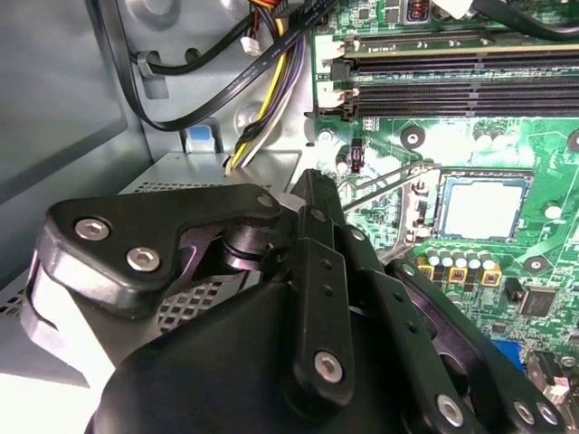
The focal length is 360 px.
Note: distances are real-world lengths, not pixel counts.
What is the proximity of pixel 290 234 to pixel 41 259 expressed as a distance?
0.067m

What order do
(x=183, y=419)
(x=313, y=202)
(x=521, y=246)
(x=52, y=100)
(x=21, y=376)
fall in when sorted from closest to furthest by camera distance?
(x=183, y=419)
(x=21, y=376)
(x=313, y=202)
(x=52, y=100)
(x=521, y=246)

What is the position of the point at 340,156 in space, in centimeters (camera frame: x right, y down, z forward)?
(2.8, -3.1, 19.0)

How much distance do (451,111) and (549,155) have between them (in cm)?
5.4

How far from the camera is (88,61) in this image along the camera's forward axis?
17.5cm

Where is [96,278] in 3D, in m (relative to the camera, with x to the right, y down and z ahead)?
(-0.035, 0.012, 0.065)

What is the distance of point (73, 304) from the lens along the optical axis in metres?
0.067

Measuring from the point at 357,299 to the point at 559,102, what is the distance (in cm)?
13.4

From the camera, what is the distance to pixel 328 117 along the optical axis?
181 millimetres

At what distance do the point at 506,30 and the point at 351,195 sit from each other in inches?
4.06

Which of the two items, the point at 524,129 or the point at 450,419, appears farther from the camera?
the point at 524,129

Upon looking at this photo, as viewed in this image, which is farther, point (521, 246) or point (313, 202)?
point (521, 246)

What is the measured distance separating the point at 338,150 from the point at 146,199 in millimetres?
125

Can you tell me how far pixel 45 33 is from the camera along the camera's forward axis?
0.151 metres

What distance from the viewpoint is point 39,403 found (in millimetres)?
99

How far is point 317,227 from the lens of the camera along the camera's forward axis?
4.50 inches

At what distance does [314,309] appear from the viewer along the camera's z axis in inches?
2.93

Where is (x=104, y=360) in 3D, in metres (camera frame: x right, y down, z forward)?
(-0.032, 0.026, 0.062)

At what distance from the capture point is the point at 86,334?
0.065m

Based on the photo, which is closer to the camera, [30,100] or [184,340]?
[184,340]

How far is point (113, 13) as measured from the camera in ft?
0.388

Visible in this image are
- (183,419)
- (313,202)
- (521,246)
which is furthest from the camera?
(521,246)
